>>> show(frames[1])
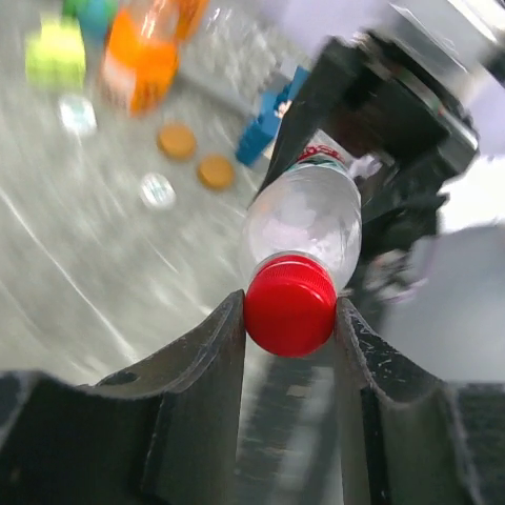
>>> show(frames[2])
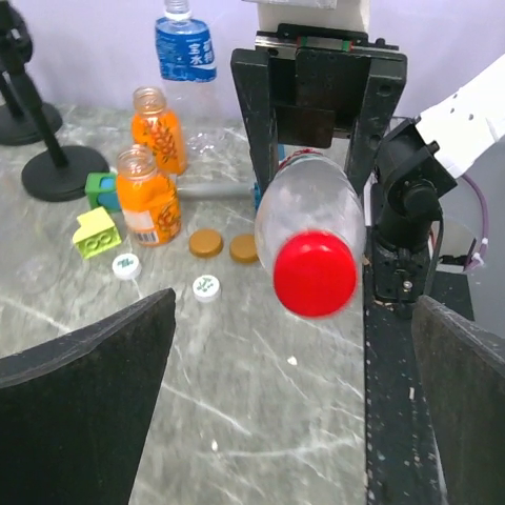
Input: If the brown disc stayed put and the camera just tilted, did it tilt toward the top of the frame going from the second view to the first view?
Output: No.
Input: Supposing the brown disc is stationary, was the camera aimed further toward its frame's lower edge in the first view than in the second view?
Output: Yes.
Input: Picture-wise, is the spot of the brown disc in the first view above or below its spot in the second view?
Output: Above.
